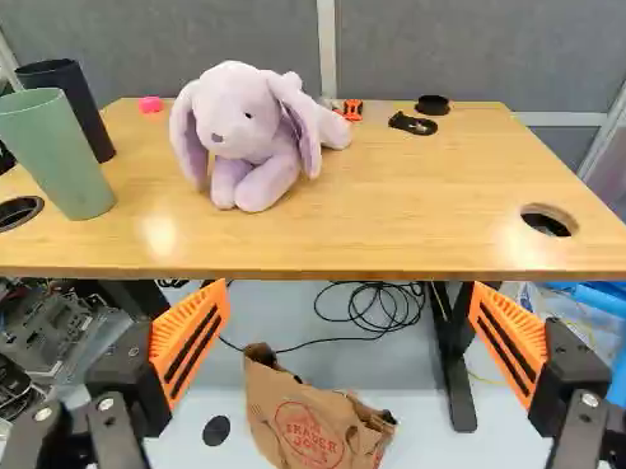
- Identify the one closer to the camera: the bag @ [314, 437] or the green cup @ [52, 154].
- The green cup is in front.
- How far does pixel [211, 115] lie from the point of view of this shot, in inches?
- It's roughly 15.0 in from the lens.
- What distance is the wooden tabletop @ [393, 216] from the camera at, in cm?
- Roughly 44.4 cm.
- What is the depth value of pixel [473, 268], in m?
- Somewhere near 0.360 m.
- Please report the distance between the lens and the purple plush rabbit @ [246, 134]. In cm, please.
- I'd estimate 39.6 cm.
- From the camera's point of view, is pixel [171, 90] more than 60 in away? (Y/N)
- N
